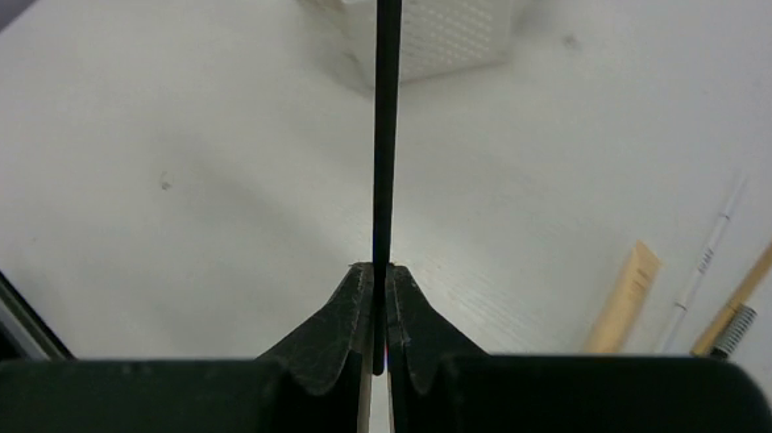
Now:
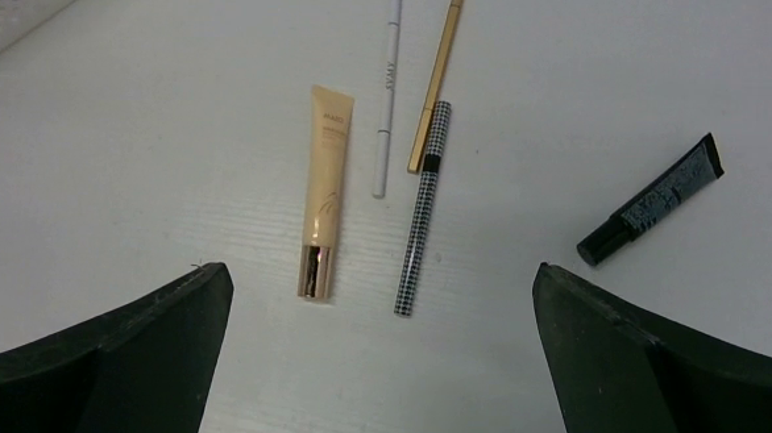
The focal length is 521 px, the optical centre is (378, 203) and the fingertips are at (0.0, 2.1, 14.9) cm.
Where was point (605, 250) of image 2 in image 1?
out of view
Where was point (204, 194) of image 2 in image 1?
[498, 280]
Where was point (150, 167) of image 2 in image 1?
[461, 235]
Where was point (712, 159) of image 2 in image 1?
out of view
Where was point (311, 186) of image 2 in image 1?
[602, 324]
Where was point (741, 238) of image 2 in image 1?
out of view
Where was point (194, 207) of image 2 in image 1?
[485, 286]
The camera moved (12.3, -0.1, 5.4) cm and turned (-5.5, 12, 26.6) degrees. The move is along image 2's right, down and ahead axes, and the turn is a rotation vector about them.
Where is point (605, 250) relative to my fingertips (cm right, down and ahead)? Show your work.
Match in image 1: out of view, so can't triangulate
Depth ≈ 27.7 cm
Right of the camera = (x - centre x) * depth / focal length = (605 - 378) * 27.7 / 521 = 12.1 cm
Down from the camera = (y - centre y) * depth / focal length = (250 - 203) * 27.7 / 521 = 2.5 cm
Offset = (right, down, depth) - fingertips = (12.1, 2.5, 27.7) - (0.0, 2.1, 14.9) = (12.1, 0.4, 12.8) cm
Is that point where the fingertips would close? no
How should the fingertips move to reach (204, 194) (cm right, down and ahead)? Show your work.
Match in image 1: (498, 280)
Lens distortion: small
With the camera's turn undone = (498, 280) rotated by (5.5, -12, -26.6) degrees = (400, 194)
Parallax in x = 400 - 204 = 196 px
Pixels from centre = 400 - 378 = 22 px
Depth = (focal length * move right - pixels from centre * move ahead) / parallax = (521 * 12.3 - 22 * 5.4) / 196 = (6408.3 - 118.8) / 196 = 6289.5 / 196 = 32.1 cm
Right of the camera = (x - centre x) * depth / focal length = (204 - 378) * 32.1 / 521 = -10.7 cm
Down from the camera = (y - centre y) * depth / focal length = (194 - 203) * 32.1 / 521 = -0.6 cm
Offset = (right, down, depth) - fingertips = (-10.7, -0.6, 32.1) - (0.0, 2.1, 14.9) = (-10.7, -2.7, 17.2) cm
Is that point where the fingertips would close? no
